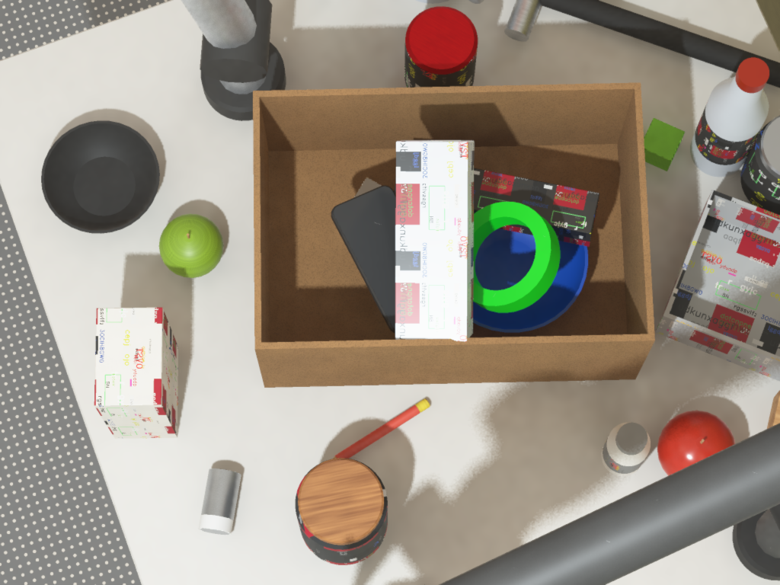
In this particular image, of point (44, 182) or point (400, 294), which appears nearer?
point (400, 294)

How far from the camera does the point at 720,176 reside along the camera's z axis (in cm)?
229.3

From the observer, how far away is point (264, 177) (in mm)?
2206

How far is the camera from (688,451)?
215.0 cm

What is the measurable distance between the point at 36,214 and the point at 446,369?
46.8cm

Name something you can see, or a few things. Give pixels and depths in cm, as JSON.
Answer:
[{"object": "can", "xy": [440, 49], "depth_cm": 221.5}, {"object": "box", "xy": [136, 372], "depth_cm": 207.3}]

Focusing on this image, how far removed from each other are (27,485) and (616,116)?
1.226 meters

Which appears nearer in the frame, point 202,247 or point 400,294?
point 400,294

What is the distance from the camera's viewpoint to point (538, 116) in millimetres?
2214

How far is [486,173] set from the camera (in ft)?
7.225

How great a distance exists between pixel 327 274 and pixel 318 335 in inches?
2.58

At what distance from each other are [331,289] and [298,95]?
227 millimetres

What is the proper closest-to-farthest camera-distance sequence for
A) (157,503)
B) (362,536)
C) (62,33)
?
(362,536) < (157,503) < (62,33)

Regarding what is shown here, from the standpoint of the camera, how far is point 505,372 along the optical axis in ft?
7.204

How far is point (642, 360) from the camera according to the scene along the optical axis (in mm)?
2157

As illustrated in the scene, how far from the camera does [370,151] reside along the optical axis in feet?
7.544

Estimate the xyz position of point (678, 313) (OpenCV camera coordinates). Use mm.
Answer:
(297, 22, 2254)

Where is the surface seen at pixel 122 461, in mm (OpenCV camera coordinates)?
(-272, 171, 2218)
